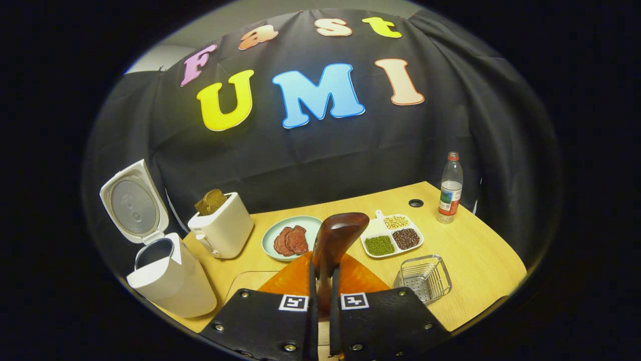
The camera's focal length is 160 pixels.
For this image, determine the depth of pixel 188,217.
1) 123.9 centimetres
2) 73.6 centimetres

2)

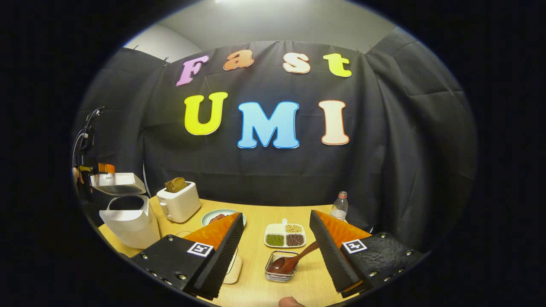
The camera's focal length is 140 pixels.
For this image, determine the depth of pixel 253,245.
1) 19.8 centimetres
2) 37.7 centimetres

2)

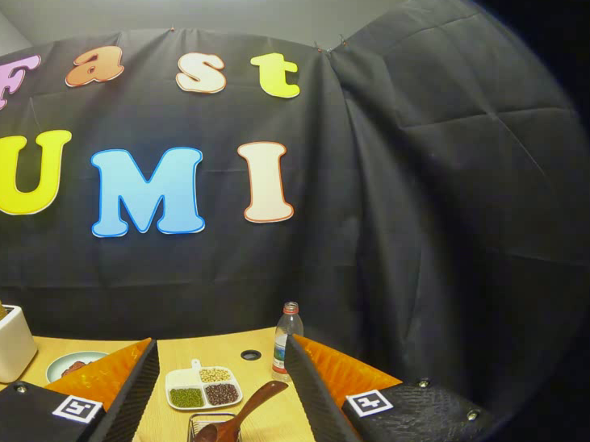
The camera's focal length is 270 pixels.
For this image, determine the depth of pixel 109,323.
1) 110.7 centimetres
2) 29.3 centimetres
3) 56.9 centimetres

3)

